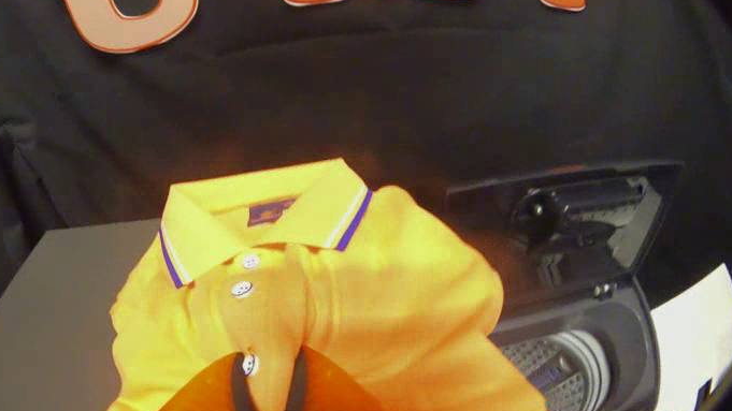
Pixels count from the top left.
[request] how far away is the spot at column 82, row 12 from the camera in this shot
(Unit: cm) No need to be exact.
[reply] around 38 centimetres
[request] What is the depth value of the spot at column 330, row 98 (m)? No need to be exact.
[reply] around 0.63 metres
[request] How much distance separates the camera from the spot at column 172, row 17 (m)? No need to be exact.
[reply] around 0.46 metres
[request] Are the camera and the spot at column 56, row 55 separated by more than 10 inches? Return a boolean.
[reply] true
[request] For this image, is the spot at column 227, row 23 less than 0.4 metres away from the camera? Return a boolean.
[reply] false
